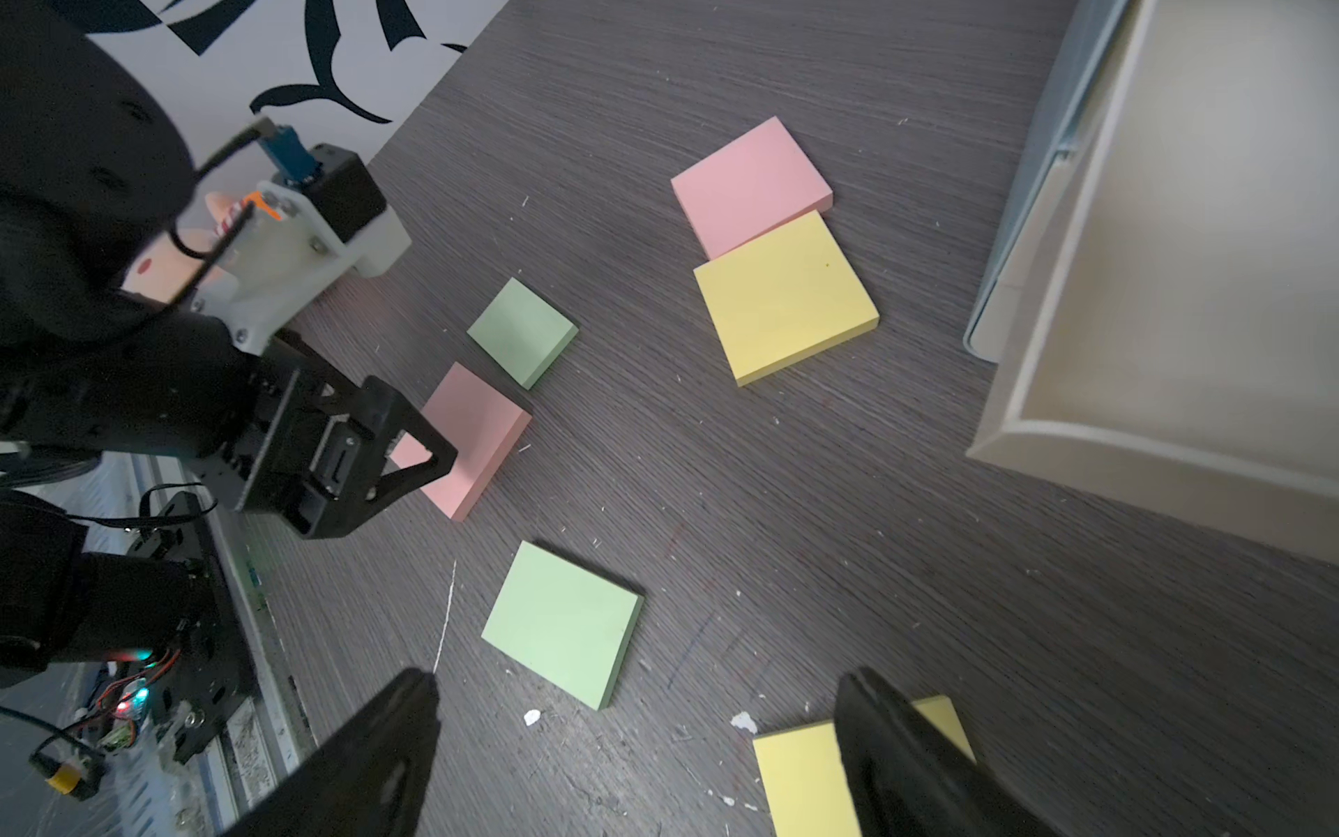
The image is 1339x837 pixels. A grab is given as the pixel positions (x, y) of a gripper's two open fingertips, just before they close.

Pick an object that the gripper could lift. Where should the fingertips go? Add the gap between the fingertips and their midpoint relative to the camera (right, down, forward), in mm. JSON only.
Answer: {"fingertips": [[534, 695], [591, 546]], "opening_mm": 74, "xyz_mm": [-43, 96, 247]}

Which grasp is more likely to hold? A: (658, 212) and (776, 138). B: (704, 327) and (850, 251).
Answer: B

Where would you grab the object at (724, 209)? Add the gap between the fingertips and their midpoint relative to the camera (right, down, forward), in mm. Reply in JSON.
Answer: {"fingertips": [[695, 302], [835, 229]], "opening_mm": 89, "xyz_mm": [70, -86, 279]}

